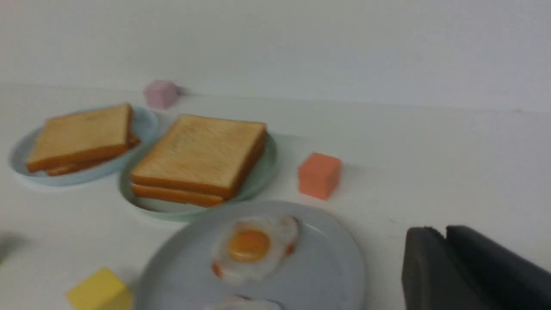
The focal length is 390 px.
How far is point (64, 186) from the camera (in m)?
0.479
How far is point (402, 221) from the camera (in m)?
0.386
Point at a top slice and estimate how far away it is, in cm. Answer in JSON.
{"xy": [83, 137], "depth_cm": 50.3}
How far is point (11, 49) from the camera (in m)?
0.736
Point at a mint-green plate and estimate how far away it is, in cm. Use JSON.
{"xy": [171, 211], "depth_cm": 42.3}
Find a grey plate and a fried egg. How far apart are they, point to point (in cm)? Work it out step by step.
Grey plate: pixel (316, 281), depth: about 33.3 cm
Fried egg: pixel (251, 249), depth: about 35.3 cm
Gap in the image plane: about 6.1 cm
Depth gap = 35.3 - 33.3 = 2.0 cm
Distance = sqrt(gap in the image plane^2 + depth gap^2) = sqrt(6.1^2 + 2.0^2) = 6.4 cm
